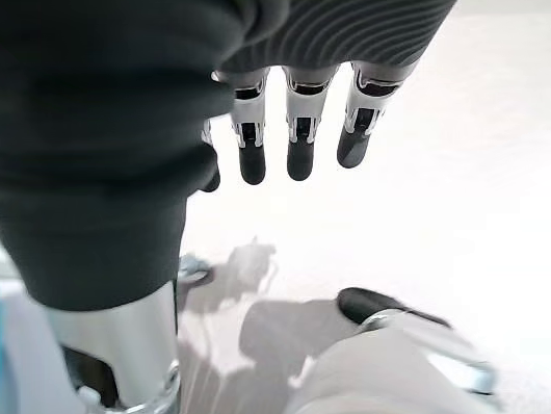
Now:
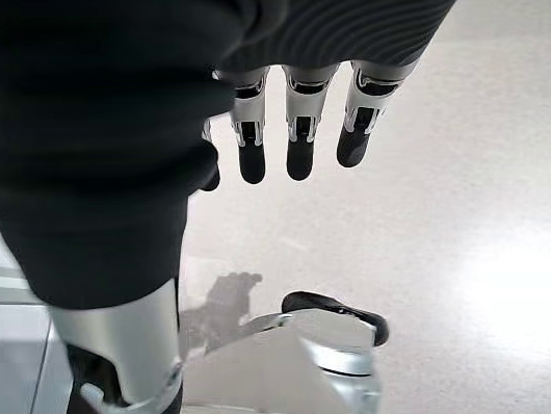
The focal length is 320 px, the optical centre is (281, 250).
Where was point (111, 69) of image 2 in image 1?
on the gripper
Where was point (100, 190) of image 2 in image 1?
on the gripper
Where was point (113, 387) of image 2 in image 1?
on the gripper
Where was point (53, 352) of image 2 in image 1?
hidden
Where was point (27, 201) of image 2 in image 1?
on the gripper
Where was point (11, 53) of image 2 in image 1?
on the gripper
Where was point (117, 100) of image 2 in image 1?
on the gripper
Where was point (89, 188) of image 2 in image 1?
on the gripper
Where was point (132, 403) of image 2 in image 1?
on the gripper
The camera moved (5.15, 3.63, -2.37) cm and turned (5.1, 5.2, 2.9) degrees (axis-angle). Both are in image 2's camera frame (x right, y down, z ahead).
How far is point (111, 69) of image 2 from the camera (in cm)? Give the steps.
Same point in image 1: it moves with the camera, so can't triangulate
Depth ≈ 4.2 cm
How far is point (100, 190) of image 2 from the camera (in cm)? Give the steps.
Same point in image 1: it moves with the camera, so can't triangulate
Depth ≈ 4.8 cm
